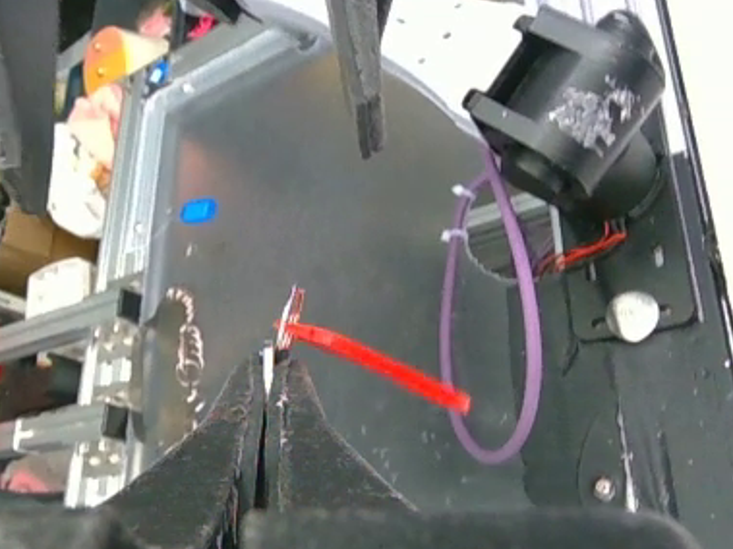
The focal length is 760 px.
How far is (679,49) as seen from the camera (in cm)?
50.3

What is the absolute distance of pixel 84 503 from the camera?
68.8 cm

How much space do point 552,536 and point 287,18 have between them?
471 mm

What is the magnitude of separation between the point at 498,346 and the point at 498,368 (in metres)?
0.014

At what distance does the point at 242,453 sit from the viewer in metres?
0.096

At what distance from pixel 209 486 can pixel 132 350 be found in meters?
0.667

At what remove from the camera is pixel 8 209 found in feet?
6.142

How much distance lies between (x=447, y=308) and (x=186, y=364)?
0.875 feet

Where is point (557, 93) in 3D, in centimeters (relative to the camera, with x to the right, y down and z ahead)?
(9.2, -8.7, 37.5)

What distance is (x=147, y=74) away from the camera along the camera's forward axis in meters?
0.875

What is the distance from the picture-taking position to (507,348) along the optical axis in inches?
19.71

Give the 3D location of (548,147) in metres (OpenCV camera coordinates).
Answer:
(0.086, -0.061, 0.372)

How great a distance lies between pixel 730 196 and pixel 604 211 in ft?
0.226

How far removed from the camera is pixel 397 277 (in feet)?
1.868

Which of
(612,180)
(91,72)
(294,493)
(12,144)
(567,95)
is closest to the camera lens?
(294,493)

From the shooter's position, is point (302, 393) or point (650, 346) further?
point (650, 346)

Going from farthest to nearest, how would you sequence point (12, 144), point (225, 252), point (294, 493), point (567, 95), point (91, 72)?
point (91, 72)
point (225, 252)
point (567, 95)
point (12, 144)
point (294, 493)

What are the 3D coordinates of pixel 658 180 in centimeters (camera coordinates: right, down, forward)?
(17.4, -5.6, 46.9)

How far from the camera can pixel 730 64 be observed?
0.480 meters

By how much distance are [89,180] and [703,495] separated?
1.713 metres

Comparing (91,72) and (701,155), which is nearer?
(701,155)

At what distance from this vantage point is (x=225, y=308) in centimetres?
66.8

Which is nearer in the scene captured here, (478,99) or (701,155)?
(478,99)
